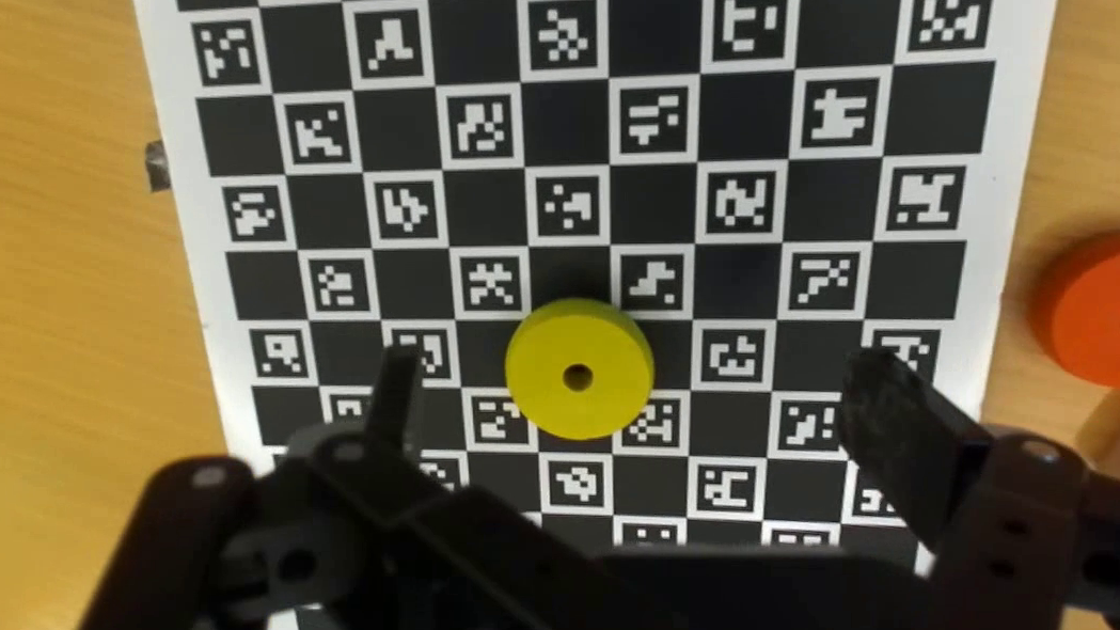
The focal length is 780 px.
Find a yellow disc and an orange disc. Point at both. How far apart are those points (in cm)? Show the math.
Yellow disc: pixel (581, 360), depth ≈ 19.0 cm
Orange disc: pixel (1098, 312), depth ≈ 17.4 cm
Offset across the image ≈ 11.4 cm
Depth offset = 19.0 - 17.4 = 1.6 cm
Straight-line distance = √(offset across the image² + depth offset²) = √(11.4² + 1.6²) = 11.5 cm
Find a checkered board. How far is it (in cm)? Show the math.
Position in the image: (647, 93)
Edges: (180, 220), (1013, 220)
Span in the image = 1013 - 180 = 833 px
Physical span ≈ 19.7 cm
Depth = focal length × physical span / span in the image = 780 × 19.7 / 833 = 18.4 cm
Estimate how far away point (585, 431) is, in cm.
19.7
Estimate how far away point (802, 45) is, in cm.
16.7
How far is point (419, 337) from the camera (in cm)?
20.5
